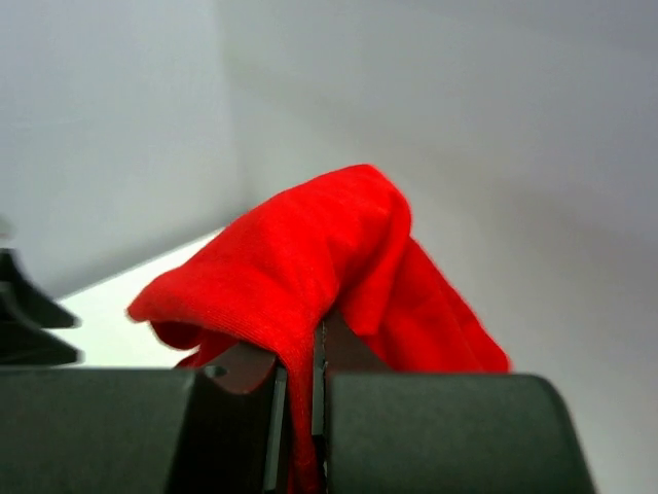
**What's farther from the viewpoint: point x=570, y=106 or point x=103, y=106? Tell me briefly.**
Checking point x=570, y=106 against point x=103, y=106, the farther from the camera turns out to be point x=103, y=106.

**How far does the camera sit from point x=12, y=244? Give it in cm. Tell me briefly.**
The depth of point x=12, y=244 is 73.0 cm.

**camera to point x=425, y=82 longer than camera to point x=599, y=42?**
yes

**Looking at this photo, what's the depth of point x=116, y=319? Give it in cm. Tell me briefly.**
The camera is separated from point x=116, y=319 by 75.7 cm.

**How much distance separates the camera from point x=333, y=332? Give it in cm. Tell me briefly.**
Measured from the camera, point x=333, y=332 is 9.9 cm away.

**What is the Euclidean distance between point x=599, y=42 and point x=425, y=82? Give it in cm. Tell me briefly.**
The straight-line distance between point x=599, y=42 and point x=425, y=82 is 17.2 cm.

